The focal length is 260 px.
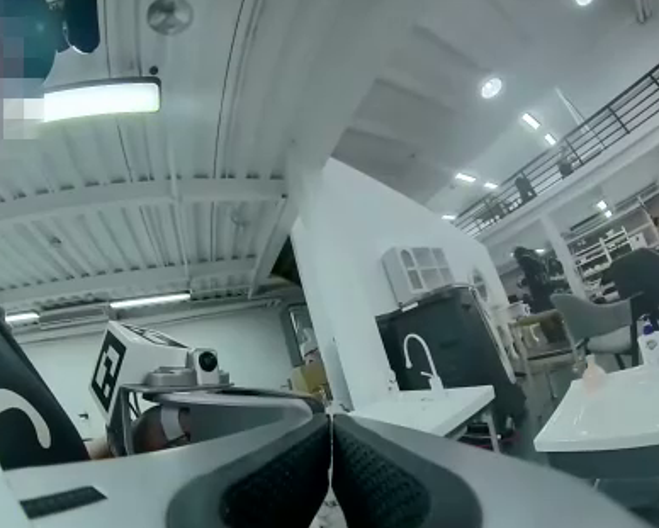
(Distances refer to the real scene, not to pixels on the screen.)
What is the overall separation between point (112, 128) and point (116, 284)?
2.406m

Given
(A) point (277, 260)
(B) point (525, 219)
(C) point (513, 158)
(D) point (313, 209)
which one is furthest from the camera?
(C) point (513, 158)

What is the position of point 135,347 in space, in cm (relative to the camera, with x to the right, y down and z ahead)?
(-13.6, 5.5, 14.8)

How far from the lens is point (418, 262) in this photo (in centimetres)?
320.6

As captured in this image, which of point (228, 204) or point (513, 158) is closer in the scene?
point (228, 204)

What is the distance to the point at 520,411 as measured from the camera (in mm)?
1356

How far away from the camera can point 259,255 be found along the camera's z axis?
3478 millimetres

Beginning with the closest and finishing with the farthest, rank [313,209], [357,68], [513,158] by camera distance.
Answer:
[357,68] < [313,209] < [513,158]

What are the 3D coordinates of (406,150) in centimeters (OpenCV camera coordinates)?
(211.0, -316.7, 669.1)

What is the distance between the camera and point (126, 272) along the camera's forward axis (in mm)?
3020

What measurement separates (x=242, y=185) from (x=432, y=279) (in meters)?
2.511

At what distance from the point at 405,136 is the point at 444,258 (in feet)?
14.016

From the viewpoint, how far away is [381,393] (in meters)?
1.520

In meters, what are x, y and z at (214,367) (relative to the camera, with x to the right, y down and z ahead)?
(-0.101, 0.089, 0.201)

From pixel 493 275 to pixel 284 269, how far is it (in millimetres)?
3912

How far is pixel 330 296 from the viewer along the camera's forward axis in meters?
1.768

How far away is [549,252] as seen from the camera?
4830 millimetres

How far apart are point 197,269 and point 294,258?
1418 millimetres

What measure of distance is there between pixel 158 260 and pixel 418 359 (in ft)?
10.899

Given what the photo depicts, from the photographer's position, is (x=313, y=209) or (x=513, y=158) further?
(x=513, y=158)

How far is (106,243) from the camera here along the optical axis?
93.88 inches

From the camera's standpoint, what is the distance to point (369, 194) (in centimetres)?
384.3

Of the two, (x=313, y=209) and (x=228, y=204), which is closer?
(x=313, y=209)
